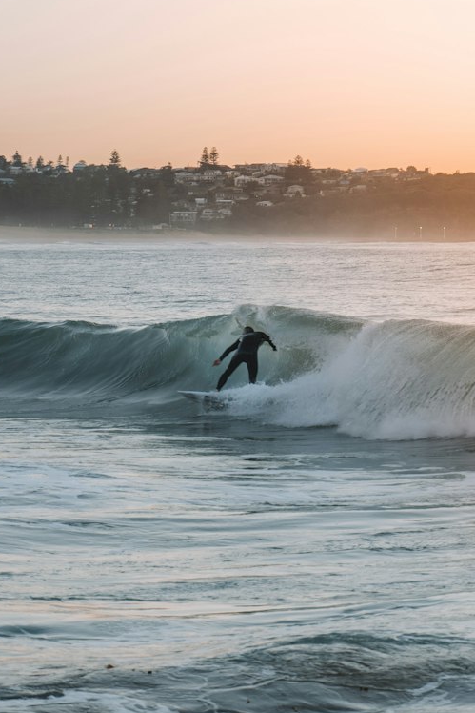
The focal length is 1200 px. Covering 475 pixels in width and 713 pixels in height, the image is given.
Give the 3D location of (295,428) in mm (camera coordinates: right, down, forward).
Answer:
(976, 1201, 20143)

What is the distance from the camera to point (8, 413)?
21920 mm

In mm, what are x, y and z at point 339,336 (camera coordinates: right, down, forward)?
(2152, -429, 25296)

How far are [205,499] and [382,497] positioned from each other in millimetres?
1923

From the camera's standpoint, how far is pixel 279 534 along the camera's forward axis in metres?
10.5

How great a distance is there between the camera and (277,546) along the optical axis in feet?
32.4

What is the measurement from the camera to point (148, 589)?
8269mm

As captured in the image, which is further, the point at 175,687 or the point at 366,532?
the point at 366,532

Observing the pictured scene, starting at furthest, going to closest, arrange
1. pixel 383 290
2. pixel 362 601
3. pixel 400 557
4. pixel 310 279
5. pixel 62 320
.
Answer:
pixel 310 279, pixel 383 290, pixel 62 320, pixel 400 557, pixel 362 601

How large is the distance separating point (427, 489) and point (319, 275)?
5822 centimetres

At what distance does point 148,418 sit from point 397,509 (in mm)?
9904

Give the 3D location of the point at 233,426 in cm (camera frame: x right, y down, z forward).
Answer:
(-6, 117, 2017)

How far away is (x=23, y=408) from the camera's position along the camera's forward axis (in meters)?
22.9

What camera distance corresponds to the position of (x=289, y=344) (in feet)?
85.9

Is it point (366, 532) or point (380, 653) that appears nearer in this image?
point (380, 653)

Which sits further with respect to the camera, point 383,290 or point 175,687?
point 383,290

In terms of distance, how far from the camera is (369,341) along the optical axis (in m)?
23.3

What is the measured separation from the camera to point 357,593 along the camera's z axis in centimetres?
806

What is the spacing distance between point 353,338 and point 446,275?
40.6 meters

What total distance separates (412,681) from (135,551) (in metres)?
4.00

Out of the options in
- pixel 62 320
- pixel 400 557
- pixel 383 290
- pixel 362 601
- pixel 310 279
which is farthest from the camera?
pixel 310 279

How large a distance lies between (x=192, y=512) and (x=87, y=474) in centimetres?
275

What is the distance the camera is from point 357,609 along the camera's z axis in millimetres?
7552
